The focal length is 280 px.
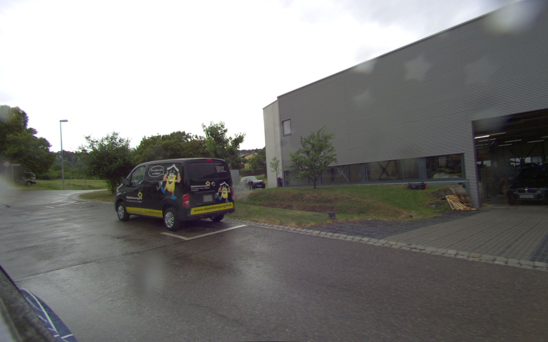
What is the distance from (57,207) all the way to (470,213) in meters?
17.7

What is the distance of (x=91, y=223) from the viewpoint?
27.9 ft

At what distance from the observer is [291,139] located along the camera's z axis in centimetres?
2493

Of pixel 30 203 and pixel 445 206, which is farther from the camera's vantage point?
pixel 30 203

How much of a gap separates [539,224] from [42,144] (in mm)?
47218

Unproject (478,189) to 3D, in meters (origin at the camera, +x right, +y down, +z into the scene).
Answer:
(10.84, 0.97, 14.78)

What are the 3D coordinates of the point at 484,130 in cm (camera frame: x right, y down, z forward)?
(1533, -275, 2034)

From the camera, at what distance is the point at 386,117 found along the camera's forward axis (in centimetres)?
1840

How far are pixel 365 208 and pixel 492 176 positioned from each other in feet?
49.9

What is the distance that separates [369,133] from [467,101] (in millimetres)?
5732

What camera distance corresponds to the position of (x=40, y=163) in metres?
36.1

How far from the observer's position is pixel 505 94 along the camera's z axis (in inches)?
545

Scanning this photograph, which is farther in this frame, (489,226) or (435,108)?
(435,108)

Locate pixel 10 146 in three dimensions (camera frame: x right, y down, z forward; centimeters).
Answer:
(-3059, -270, 3361)

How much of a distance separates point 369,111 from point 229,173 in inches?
562

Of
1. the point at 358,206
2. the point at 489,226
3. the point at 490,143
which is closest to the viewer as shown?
the point at 489,226

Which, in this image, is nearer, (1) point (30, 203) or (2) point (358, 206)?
(2) point (358, 206)

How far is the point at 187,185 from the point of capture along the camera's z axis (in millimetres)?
6893

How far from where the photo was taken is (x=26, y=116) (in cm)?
3666

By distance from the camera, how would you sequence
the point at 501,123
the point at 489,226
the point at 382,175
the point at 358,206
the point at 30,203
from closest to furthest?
the point at 489,226 < the point at 358,206 < the point at 30,203 < the point at 501,123 < the point at 382,175

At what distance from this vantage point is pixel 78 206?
13.0 metres

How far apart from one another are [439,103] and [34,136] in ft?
149

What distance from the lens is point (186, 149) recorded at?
13.2 m
